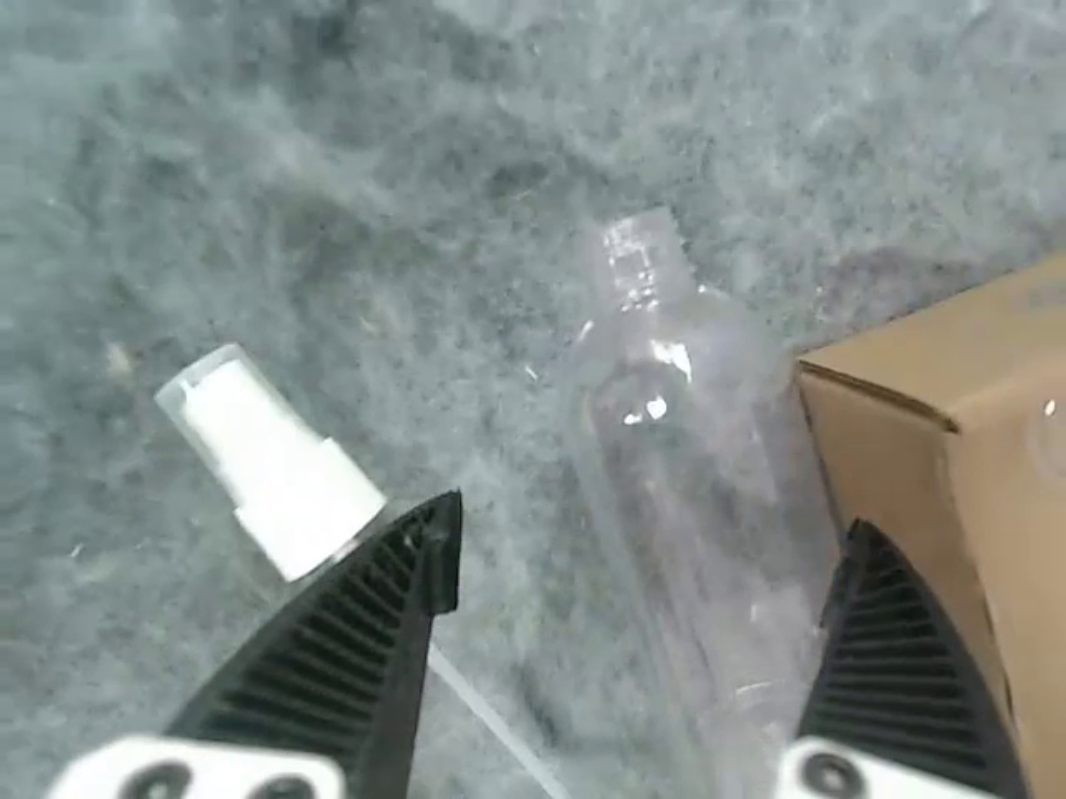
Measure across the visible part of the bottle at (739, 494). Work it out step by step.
Physical size ≈ 5.0 cm
Endpoints: (599, 533), (819, 472)
Size in pixels = √((819 - 599)² + (533 - 472)²) = 228 px
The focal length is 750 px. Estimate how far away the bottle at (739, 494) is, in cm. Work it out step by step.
Distance = focal length · physical size / size in pixels = 750 · 5.0 / 228 = 16.4 cm
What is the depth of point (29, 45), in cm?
13.6
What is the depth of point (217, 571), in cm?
15.7
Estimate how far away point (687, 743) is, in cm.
17.3
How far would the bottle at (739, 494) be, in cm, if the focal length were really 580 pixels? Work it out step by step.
Distance = focal length · physical size / size in pixels = 580 · 5.0 / 228 = 12.7 cm
